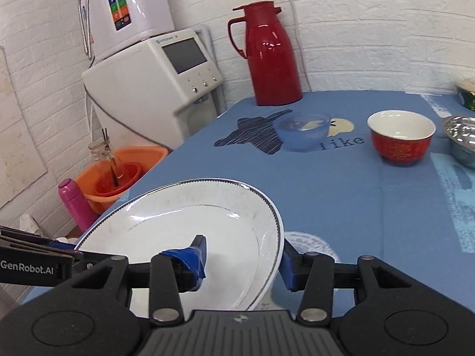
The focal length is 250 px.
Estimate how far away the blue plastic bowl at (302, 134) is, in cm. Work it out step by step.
Physical size ≈ 8.6 cm
Edge pixels: (275, 130), (328, 133)
Size in pixels = √((328 - 275)² + (133 - 130)²) = 53 px
Distance from the camera = focal length × physical size / size in pixels = 250 × 8.6 / 53 = 40.6 cm
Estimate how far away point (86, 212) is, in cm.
58.2
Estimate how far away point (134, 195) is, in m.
0.420
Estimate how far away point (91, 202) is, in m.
0.620
